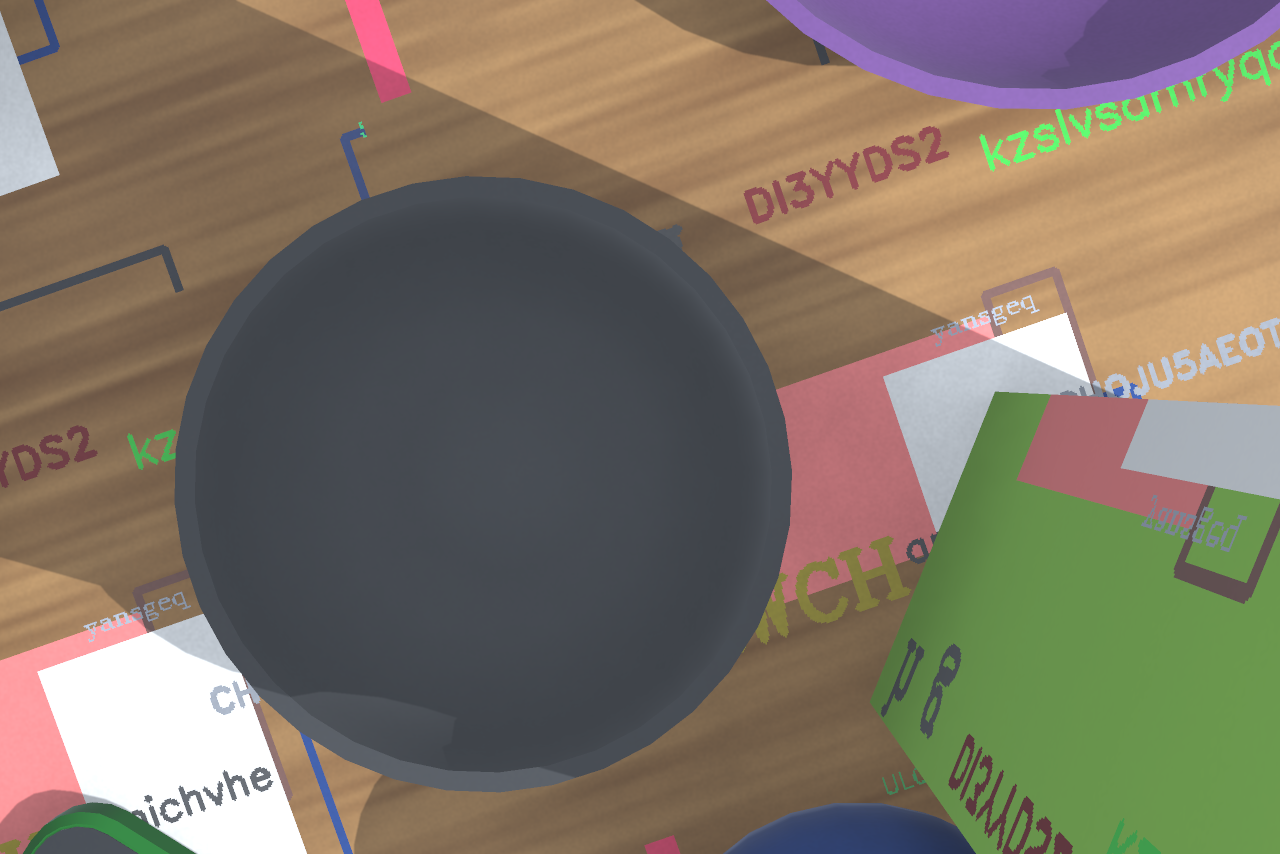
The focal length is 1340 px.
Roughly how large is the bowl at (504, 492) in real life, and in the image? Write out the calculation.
Real size ≈ 9.0 cm
Edges: (197, 369), (769, 598)
Size in the image = √((769 − 197)² + (598 − 369)²) = 616 px
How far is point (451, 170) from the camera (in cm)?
22.6
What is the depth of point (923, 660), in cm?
20.8
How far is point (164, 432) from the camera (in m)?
0.228
